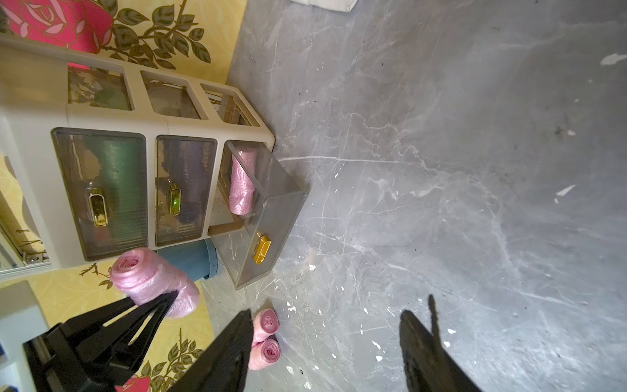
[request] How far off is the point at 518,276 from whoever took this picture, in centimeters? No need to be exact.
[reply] 15
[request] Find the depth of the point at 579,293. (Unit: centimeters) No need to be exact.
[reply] 13
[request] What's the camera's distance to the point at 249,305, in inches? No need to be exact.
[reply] 19
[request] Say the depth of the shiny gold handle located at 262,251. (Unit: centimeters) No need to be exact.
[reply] 31
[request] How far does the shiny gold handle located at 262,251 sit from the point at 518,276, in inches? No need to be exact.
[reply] 11
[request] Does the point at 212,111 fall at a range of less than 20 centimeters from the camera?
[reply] nope
